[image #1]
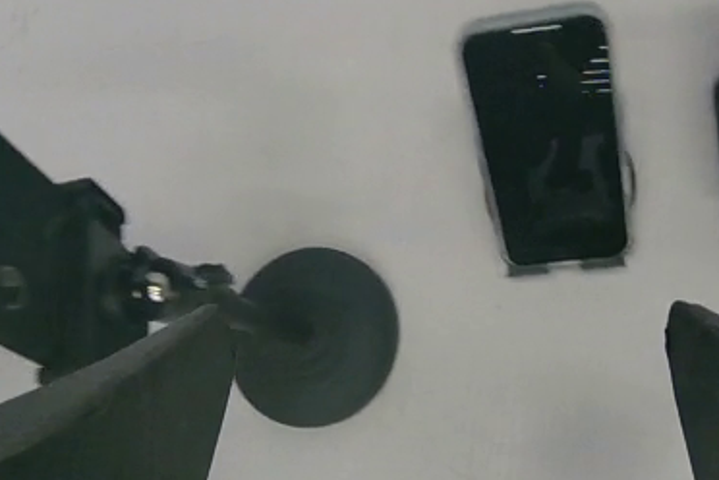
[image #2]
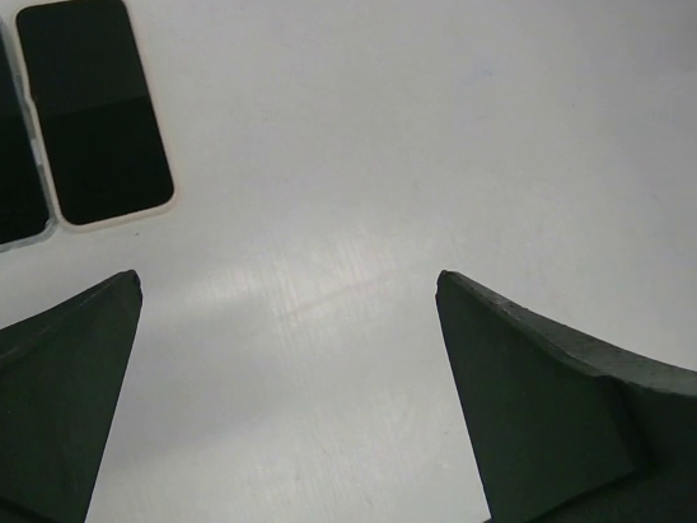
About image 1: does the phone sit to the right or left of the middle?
right

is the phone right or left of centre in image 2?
left

